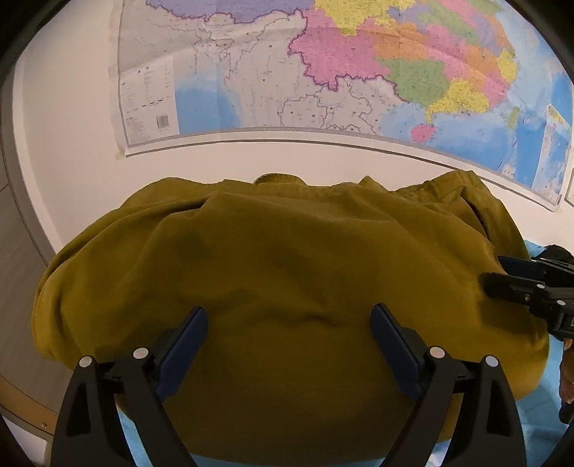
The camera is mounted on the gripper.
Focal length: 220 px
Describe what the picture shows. A bulky olive-brown cloth item sits between black gripper fingers on a light blue surface, with a colourful map on the pale wall behind it and part of another black mechanical device at the right edge.
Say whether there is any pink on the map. Yes, there is.
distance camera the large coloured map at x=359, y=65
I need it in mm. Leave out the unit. 195
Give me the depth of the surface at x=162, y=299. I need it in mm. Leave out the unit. 104
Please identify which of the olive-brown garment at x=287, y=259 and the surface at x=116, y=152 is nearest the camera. olive-brown garment at x=287, y=259
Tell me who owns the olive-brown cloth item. I can't tell who owns it from the photo.
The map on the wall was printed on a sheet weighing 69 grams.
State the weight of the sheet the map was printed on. The sheet weighs 69 grams.
